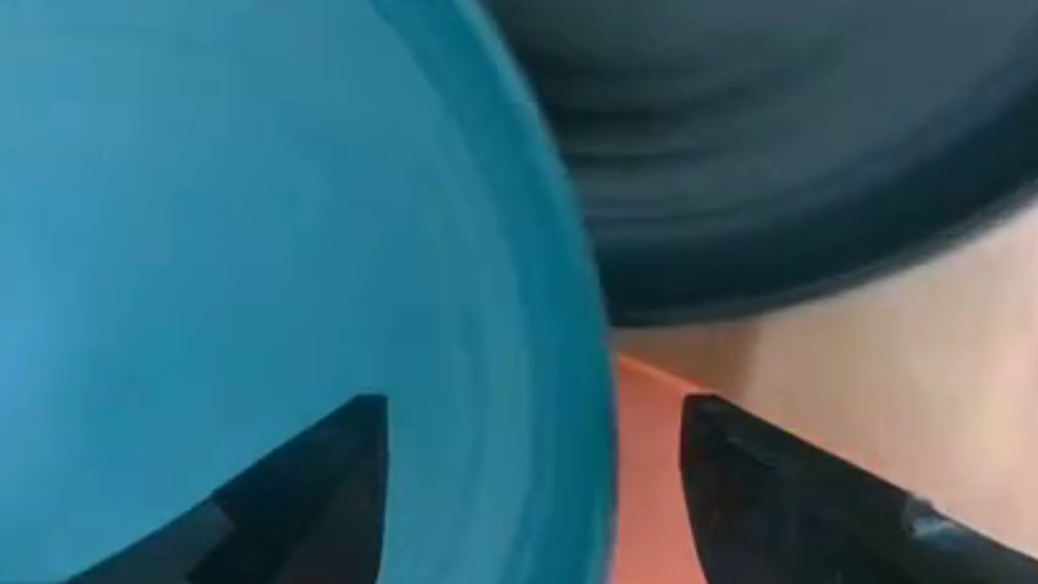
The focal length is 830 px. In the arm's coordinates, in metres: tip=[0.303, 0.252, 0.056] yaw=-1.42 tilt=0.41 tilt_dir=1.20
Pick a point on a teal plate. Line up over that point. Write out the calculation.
Teal plate: at (108, 187)
Spot straight below the gripper: (551, 406)
Gap right in the image ≈ -0.083 m
Gap up in the image ≈ 0.028 m
Image right, in the arm's axes = (cos(yaw), sin(yaw)) = (cos(-1.42), sin(-1.42)) = (0.150, -0.989)
Image up, in the arm's axes = (-sin(yaw), cos(yaw)) = (0.989, 0.150)
Move = gap right × image right + gap up × image up = -0.083 × (0.150, -0.989) + 0.028 × (0.989, 0.150) = (0.015, 0.086) m
Goal = tip + move = (0.303, 0.252) + (0.015, 0.086) = (0.318, 0.338) m
Length of the move = √(0.015² + 0.086²) = 0.087 m
Already lined up (within 0.02 m)? 0.087 ≥ 0.02, so no
